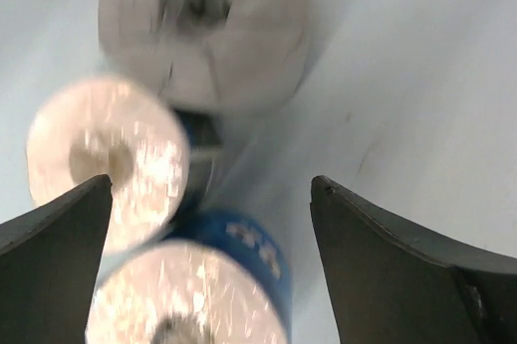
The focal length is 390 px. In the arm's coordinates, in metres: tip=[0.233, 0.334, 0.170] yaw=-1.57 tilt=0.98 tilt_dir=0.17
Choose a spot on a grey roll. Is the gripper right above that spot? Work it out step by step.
Grey roll: pixel (204, 19)
Spot straight below the gripper: (262, 173)
Gap right in the picture ≈ -0.015 m
Gap up in the picture ≈ 0.083 m
Picture right, in the arm's axes = (cos(yaw), sin(yaw)) = (cos(-1.57), sin(-1.57)) = (0.001, -1.000)
Picture up, in the arm's axes = (-sin(yaw), cos(yaw)) = (1.000, 0.001)
Move = gap right * picture right + gap up * picture up = -0.015 * (0.001, -1.000) + 0.083 * (1.000, 0.001) = (0.083, 0.015) m
New position = tip + move = (0.233, 0.334) + (0.083, 0.015) = (0.316, 0.349) m
Distance to move = sqrt(0.083^2 + 0.015^2) = 0.084 m
Lined up (within 0.02 m)? 0.084 >= 0.02, so no
